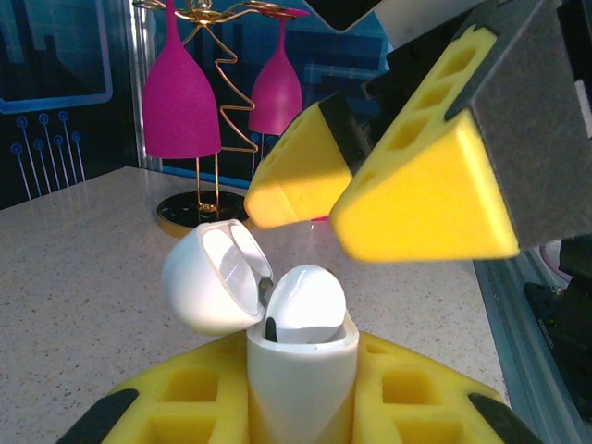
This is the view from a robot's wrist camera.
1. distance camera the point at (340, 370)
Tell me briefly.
Approximately 2.4 in.
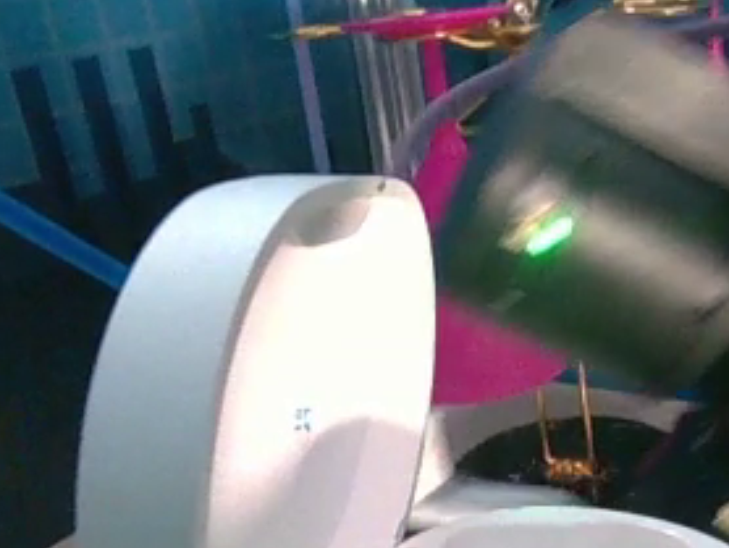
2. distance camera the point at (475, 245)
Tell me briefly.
Approximately 7.5 in.
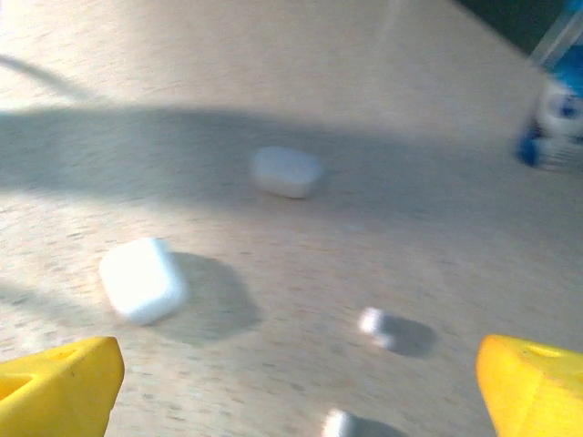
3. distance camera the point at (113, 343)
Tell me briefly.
Approximately 3.5 in.
